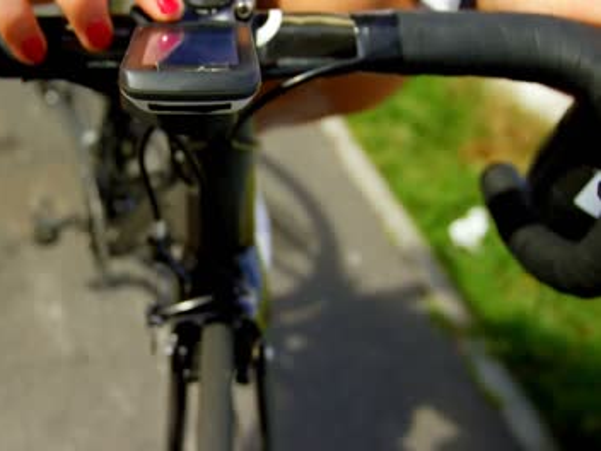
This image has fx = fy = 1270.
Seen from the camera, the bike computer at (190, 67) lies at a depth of 50.7 centimeters.
